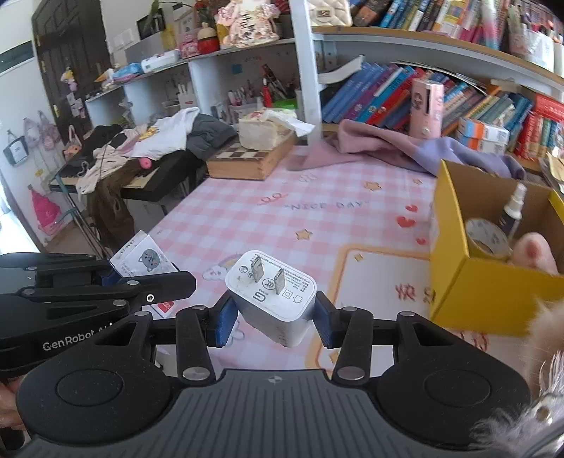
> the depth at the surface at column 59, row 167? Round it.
1.78 m.
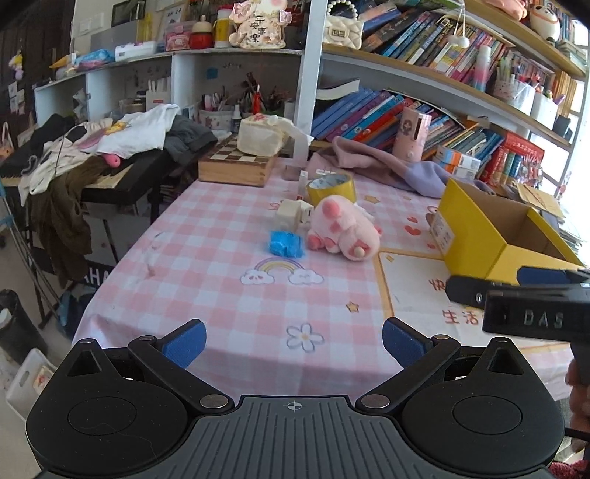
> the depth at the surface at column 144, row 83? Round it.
0.85 m.
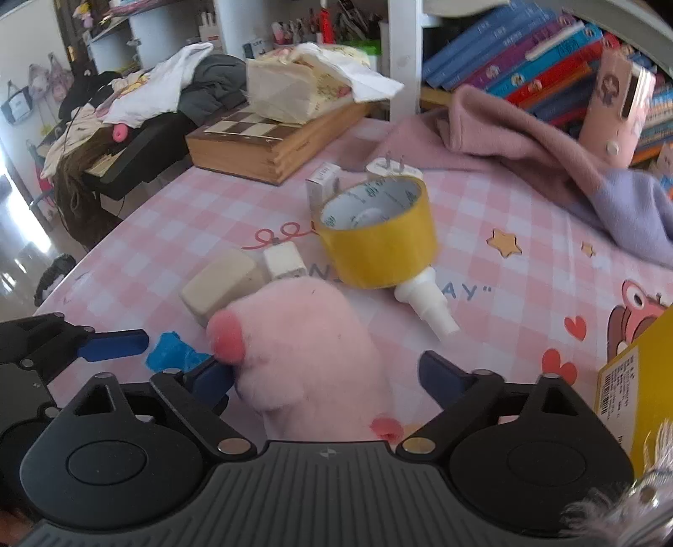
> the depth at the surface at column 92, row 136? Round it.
0.45 m.
